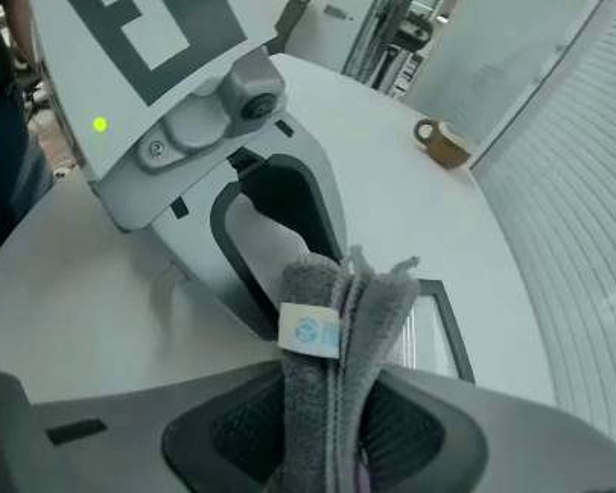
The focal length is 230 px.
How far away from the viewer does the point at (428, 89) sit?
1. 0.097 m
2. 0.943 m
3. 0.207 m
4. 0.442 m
2.
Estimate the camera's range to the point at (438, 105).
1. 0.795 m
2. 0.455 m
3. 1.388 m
1.
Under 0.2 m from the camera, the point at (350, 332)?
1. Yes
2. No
1.
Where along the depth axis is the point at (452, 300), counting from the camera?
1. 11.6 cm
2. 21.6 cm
2.
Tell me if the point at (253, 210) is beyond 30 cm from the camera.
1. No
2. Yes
1.
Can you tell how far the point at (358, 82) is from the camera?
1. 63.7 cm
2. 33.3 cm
1.
